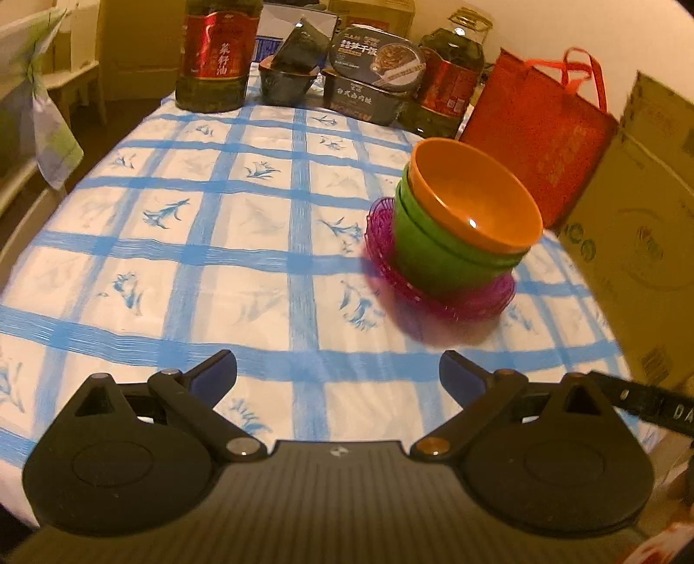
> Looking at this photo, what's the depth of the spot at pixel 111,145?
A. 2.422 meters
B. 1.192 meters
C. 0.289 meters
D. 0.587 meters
B. 1.192 meters
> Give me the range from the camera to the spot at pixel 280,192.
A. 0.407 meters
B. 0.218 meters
A. 0.407 meters
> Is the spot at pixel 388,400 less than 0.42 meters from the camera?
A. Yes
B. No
A. Yes
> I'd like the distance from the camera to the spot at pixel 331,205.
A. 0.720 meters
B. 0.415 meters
B. 0.415 meters
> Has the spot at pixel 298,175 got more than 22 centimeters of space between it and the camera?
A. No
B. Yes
B. Yes
